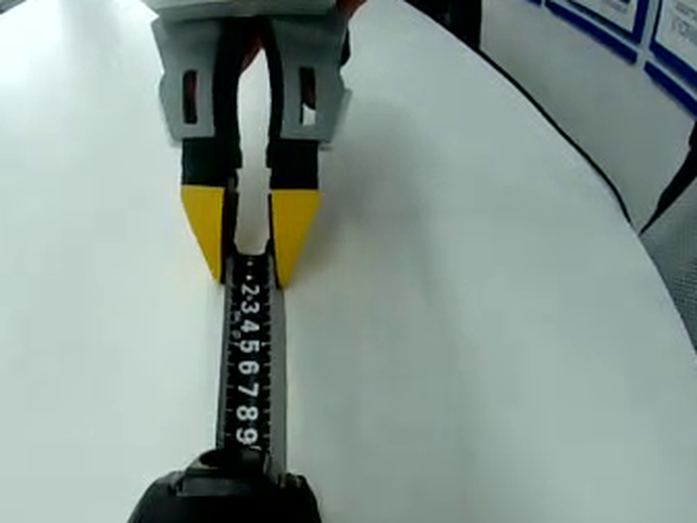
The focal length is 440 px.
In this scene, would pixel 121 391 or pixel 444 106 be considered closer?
pixel 121 391

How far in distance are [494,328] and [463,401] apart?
0.157 ft

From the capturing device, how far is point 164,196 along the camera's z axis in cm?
25.7

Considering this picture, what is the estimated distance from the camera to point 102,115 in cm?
34.1

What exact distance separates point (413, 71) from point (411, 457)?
0.414 metres

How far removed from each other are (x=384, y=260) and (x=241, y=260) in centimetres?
7.5

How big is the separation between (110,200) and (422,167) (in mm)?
211

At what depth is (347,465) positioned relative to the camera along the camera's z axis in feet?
0.512

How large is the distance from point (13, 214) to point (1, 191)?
0.044 m

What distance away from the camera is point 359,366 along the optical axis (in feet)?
0.617

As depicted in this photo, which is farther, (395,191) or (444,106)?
(444,106)

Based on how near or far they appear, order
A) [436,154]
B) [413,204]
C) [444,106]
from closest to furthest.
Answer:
[413,204] < [436,154] < [444,106]

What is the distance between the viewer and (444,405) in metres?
0.181

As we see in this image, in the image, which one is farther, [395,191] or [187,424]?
[395,191]

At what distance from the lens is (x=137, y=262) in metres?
0.216

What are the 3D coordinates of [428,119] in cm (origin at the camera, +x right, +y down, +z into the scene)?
(7.4, -12.5, 36.9)

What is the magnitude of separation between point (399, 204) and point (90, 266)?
0.607 ft

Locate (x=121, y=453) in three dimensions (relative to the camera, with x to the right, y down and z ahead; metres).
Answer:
(-0.088, 0.074, 0.144)

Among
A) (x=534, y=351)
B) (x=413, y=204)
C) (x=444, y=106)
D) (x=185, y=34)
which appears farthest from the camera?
(x=444, y=106)

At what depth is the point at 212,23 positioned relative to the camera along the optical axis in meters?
0.178

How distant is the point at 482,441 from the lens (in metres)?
0.172

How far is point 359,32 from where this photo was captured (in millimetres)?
555

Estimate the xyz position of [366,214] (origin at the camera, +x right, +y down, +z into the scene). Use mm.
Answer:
(11, -28, 260)
